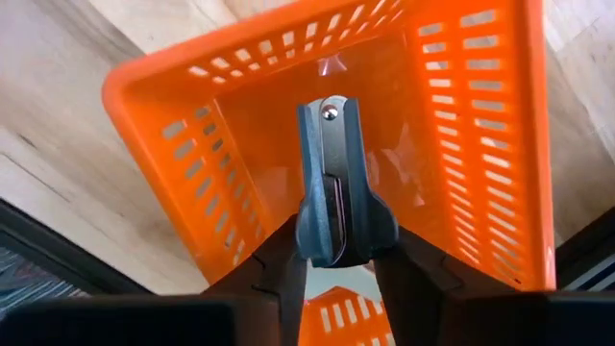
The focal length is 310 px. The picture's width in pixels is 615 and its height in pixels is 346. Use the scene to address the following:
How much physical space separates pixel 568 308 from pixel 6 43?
0.182 m

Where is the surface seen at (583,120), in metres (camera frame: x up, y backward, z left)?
(0.026, -0.154, -0.135)

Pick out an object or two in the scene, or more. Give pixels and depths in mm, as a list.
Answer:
- orange basket (480, 144): 120 mm
- dark stapler (331, 183): 82 mm

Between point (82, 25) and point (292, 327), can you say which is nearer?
point (292, 327)

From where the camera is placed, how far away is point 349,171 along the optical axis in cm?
8.2

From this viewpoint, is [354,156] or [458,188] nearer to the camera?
[354,156]

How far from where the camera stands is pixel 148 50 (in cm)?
12.5

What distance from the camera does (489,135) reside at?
4.44 inches

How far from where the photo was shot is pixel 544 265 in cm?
10.7

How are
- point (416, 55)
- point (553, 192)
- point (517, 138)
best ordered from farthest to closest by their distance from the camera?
point (553, 192) → point (416, 55) → point (517, 138)

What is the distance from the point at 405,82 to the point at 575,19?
0.080 meters

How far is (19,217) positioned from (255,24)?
14.8 centimetres

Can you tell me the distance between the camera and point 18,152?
0.435 ft

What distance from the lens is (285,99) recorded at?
13.3 cm

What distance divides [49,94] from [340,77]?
120 millimetres

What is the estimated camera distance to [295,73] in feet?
0.420

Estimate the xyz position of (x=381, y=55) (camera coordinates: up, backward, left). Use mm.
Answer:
(50, -131, -28)

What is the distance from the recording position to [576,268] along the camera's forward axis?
183mm
